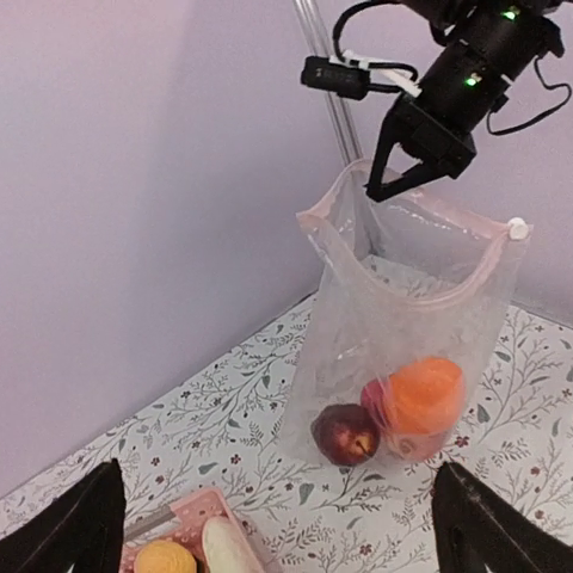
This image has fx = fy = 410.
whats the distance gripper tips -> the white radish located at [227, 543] About 37.8 cm straight-line.
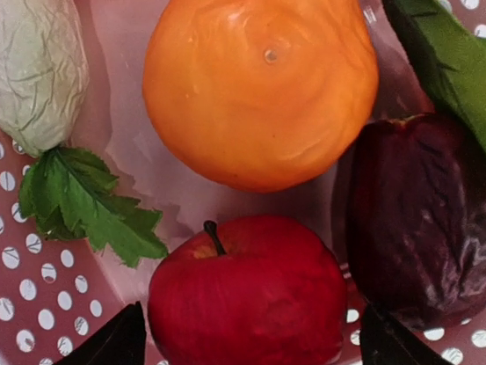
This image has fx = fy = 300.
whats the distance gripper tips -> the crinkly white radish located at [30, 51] About 12.5 cm straight-line.
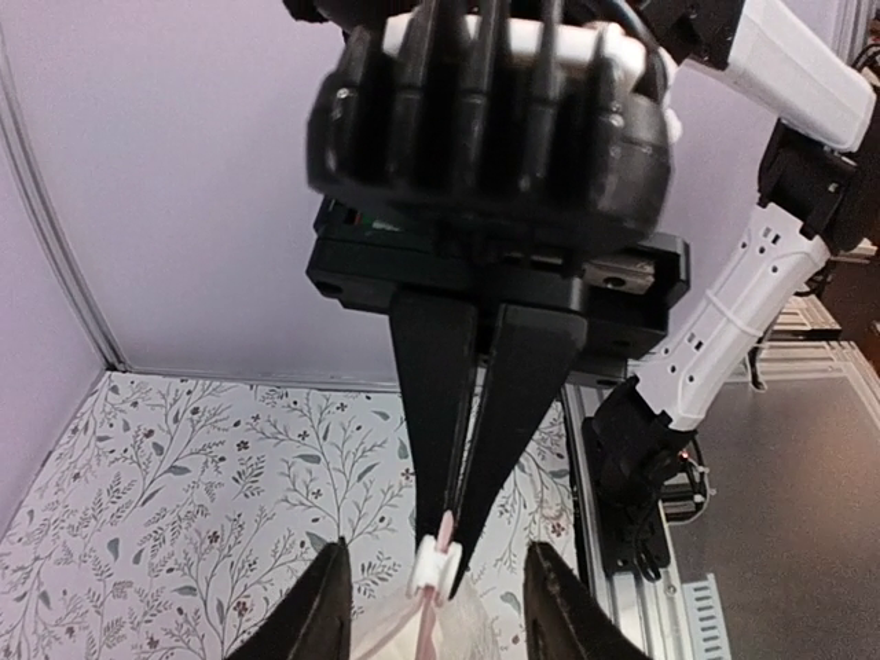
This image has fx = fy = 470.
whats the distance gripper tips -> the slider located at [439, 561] About 0.4 cm straight-line.
